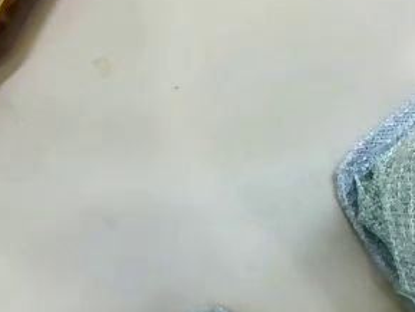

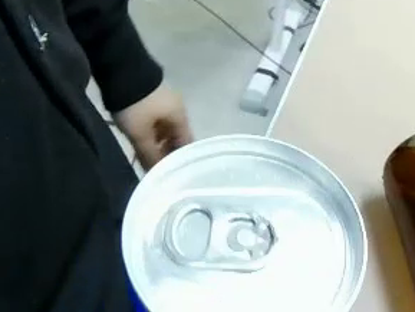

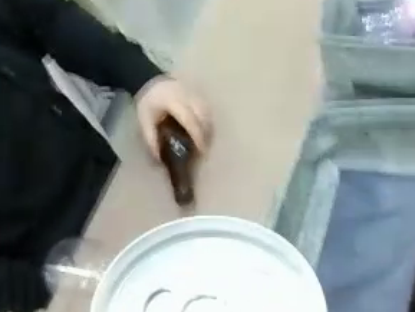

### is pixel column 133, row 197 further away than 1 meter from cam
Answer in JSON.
{"estimate": false}

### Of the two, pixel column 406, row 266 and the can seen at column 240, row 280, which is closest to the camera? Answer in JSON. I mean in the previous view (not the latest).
{"estimate": "can seen at column 240, row 280"}

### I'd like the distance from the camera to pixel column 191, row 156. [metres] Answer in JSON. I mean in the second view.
{"estimate_m": 0.119}

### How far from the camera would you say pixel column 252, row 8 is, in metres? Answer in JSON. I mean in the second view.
{"estimate_m": 1.814}

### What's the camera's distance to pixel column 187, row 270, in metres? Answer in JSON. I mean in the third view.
{"estimate_m": 0.104}

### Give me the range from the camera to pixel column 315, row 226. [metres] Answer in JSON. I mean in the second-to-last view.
{"estimate_m": 0.110}

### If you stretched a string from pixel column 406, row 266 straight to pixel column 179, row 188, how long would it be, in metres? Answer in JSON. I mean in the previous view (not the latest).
{"estimate_m": 0.162}

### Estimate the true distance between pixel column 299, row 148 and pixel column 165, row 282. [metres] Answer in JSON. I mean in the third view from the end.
{"estimate_m": 0.093}

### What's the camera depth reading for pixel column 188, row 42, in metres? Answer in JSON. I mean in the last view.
{"estimate_m": 0.990}

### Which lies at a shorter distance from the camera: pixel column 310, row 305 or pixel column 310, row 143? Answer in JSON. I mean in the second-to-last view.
{"estimate": "pixel column 310, row 305"}

